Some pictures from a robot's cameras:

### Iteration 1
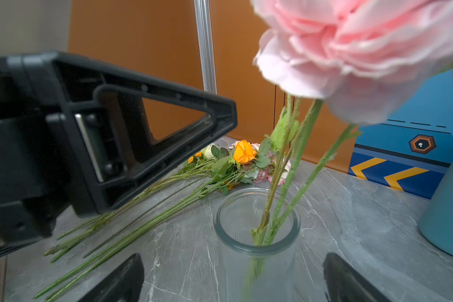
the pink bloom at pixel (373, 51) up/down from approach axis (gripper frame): up 89 millimeters

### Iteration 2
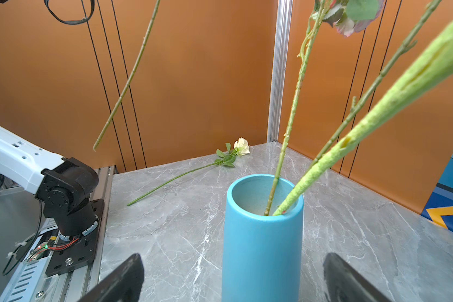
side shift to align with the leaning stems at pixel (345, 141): right 56 millimeters
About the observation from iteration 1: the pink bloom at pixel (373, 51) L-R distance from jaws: right 41 millimeters
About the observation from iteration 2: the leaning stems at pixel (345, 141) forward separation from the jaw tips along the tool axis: 21 millimeters
